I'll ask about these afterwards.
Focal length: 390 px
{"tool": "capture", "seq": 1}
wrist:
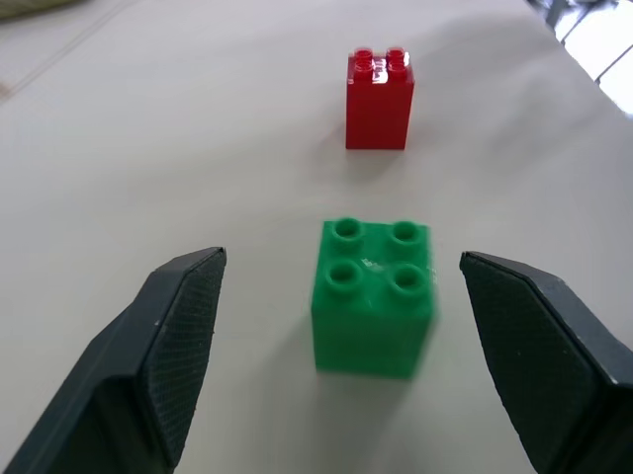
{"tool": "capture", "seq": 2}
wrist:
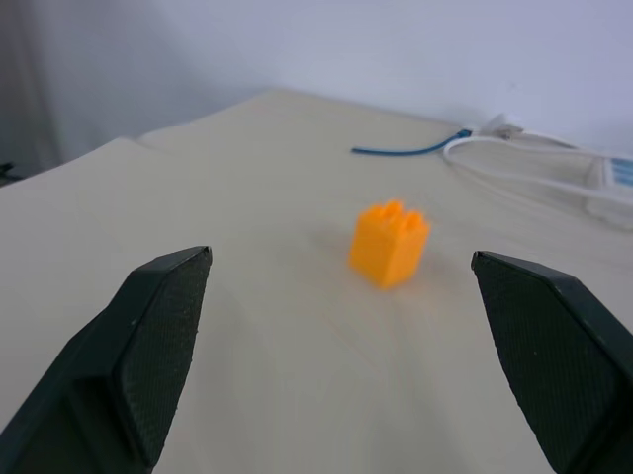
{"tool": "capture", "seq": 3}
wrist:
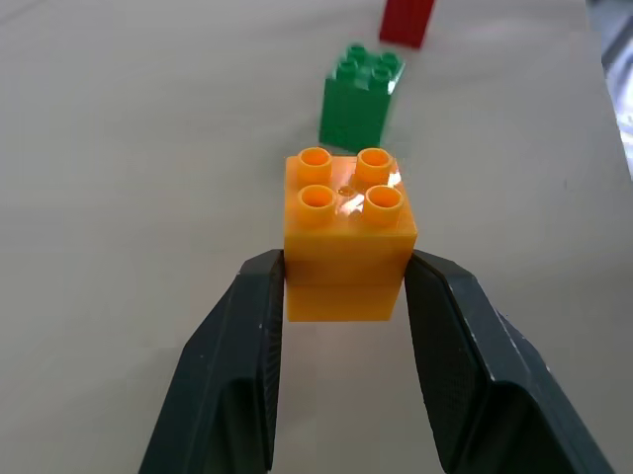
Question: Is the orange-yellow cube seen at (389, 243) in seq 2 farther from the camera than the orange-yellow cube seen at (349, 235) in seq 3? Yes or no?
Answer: Yes

